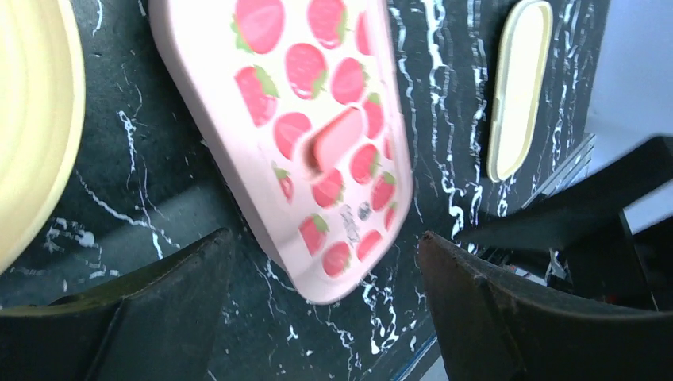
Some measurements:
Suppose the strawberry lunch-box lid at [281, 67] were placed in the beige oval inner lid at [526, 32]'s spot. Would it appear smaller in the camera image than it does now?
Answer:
yes
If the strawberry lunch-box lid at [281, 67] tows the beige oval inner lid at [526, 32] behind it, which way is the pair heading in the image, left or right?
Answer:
left
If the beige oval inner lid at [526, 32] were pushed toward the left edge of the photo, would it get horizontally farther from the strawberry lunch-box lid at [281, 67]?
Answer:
no
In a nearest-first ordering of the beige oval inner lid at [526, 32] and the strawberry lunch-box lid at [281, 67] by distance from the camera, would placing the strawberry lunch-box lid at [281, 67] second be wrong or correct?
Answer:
wrong
